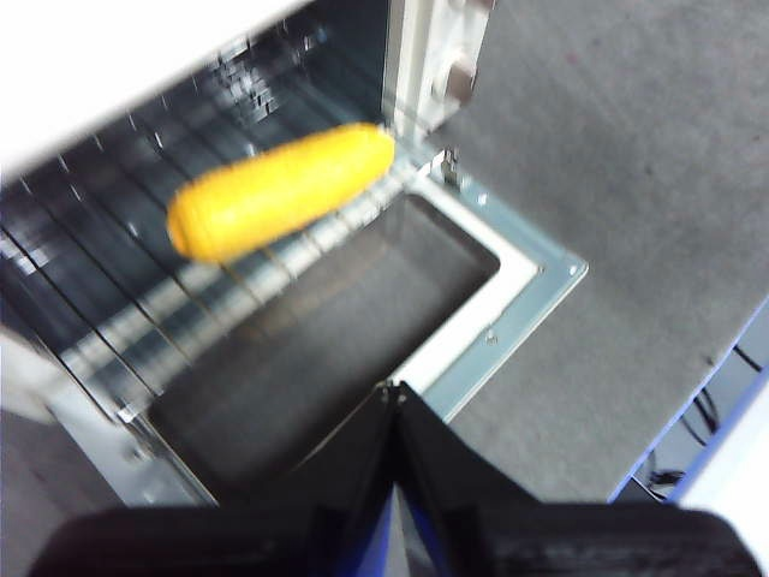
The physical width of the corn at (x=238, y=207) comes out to four centimetres.
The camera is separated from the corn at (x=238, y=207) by twenty-eight centimetres.
